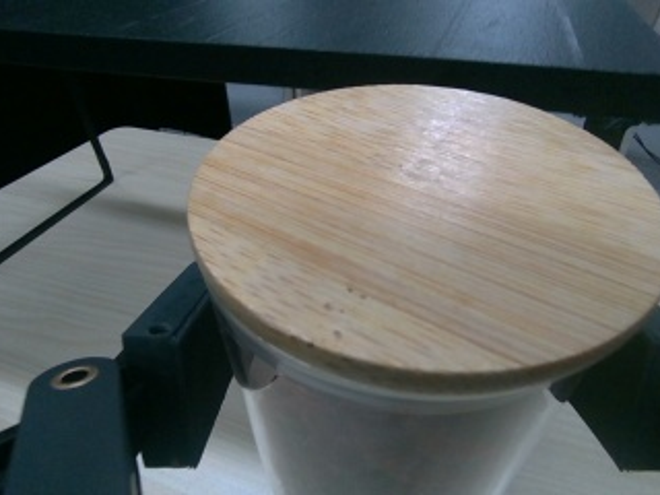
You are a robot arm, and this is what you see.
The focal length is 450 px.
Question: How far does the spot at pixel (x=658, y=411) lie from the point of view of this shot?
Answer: Maybe 2.7in.

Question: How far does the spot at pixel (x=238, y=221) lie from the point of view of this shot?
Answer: Maybe 2.6in.

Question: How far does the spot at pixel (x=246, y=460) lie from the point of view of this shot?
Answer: Maybe 11.1in.

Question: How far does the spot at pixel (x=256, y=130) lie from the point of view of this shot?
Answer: Maybe 3.4in.

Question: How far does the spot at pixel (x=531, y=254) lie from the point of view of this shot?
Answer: Maybe 2.4in.

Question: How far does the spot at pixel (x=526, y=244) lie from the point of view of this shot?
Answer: Maybe 2.5in.

